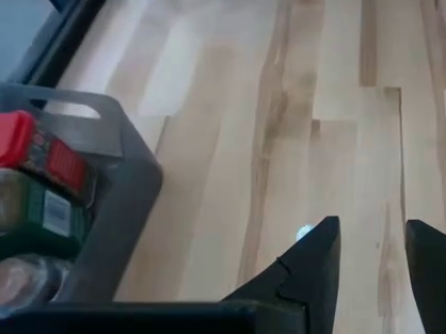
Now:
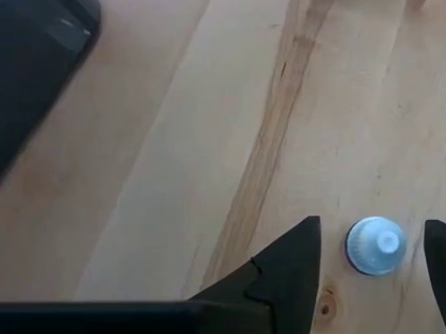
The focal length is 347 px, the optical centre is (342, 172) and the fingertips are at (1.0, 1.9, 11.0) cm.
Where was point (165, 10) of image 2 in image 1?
[192, 161]
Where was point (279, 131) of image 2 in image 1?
[261, 205]
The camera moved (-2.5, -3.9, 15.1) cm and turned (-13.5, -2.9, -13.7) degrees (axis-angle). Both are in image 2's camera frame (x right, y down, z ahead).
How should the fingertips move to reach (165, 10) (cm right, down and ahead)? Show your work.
Same point in image 1: (192, 161)
Lens distortion: small
With the camera's turn undone = (192, 161) rotated by (13.5, 2.9, 13.7) degrees = (223, 44)
Disparity in x = 223 - 165 = 58 px
Pixels from centre = 223 - 342 = -119 px
Depth = (focal length · move right - pixels from centre · move ahead) / disparity = (347 · (-2.5) - (-119) · 15.1) / 58 = (-867.5 - (-1796.9)) / 58 = 929.4 / 58 = 16.0 cm
Right of the camera = (x - centre x) · depth / focal length = (165 - 342) · 16.0 / 347 = -8.2 cm
Down from the camera = (y - centre y) · depth / focal length = (10 - 172) · 16.0 / 347 = -7.5 cm
Offset = (right, down, depth) - fingertips = (-8.2, -7.5, 16.0) - (1.0, 1.9, 11.0) = (-9.2, -9.4, 5.0) cm
Would closing now pinch that exact spot? no
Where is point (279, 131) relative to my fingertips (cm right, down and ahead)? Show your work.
Same point in image 1: (261, 205)
Lens distortion: small, but there's too little parallax to triangulate reliably
Estimated depth ≈ 14.7 cm
Right of the camera = (x - centre x) · depth / focal length = (279 - 342) · 14.7 / 347 = -2.7 cm
Down from the camera = (y - centre y) · depth / focal length = (131 - 172) · 14.7 / 347 = -1.7 cm
Offset = (right, down, depth) - fingertips = (-2.7, -1.7, 14.7) - (1.0, 1.9, 11.0) = (-3.7, -3.6, 3.7) cm
Would closing now pinch that exact spot? no
